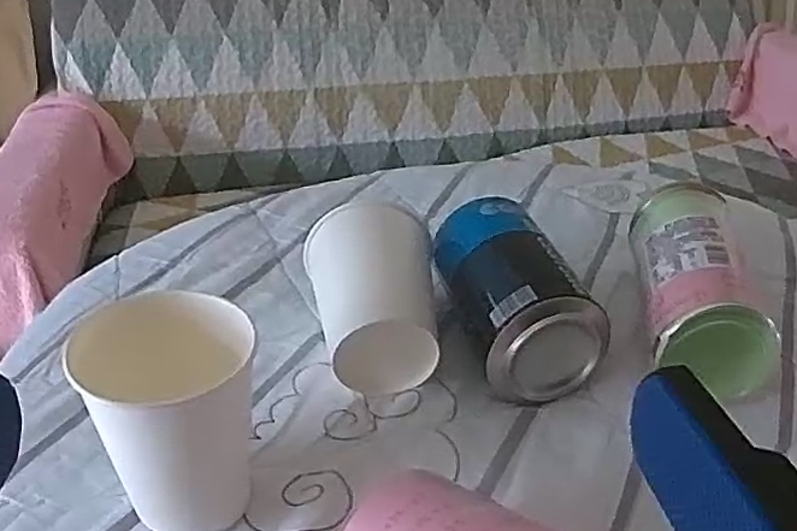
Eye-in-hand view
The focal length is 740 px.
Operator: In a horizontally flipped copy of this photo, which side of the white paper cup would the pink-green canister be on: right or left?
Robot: left
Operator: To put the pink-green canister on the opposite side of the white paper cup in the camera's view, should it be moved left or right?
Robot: left
